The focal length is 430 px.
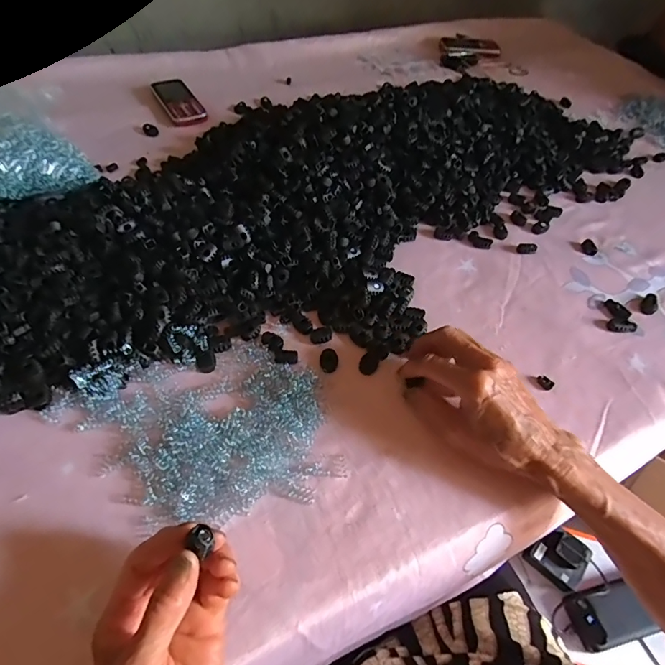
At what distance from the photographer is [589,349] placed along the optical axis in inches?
17.42

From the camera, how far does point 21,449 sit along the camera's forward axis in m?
0.343

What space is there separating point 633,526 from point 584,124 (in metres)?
0.655

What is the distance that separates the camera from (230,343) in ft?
1.364

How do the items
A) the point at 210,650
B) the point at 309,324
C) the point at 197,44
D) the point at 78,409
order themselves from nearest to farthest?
the point at 210,650 < the point at 78,409 < the point at 309,324 < the point at 197,44

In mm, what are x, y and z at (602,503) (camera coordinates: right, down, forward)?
(197, 125, 314)

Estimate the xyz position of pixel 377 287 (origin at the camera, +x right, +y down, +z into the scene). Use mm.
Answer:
(47, -47, 452)

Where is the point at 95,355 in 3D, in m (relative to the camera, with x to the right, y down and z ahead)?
(-0.210, 0.021, 0.381)

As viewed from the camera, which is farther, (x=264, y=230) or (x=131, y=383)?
(x=264, y=230)

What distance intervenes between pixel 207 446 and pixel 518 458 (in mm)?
241

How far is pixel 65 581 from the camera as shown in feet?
0.951

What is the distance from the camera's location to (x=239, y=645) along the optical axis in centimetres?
27.2

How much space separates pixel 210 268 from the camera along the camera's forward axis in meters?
0.440

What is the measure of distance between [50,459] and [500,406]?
352mm

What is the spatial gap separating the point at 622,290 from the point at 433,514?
0.363m

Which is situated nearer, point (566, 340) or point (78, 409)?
point (78, 409)

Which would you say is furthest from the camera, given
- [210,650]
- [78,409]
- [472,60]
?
[472,60]

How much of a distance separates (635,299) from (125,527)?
561mm

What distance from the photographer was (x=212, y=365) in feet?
1.309

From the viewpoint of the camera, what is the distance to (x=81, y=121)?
0.618 m

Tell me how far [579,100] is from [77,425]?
36.70 inches

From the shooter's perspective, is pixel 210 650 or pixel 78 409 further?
pixel 78 409

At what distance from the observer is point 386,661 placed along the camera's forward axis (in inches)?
14.30
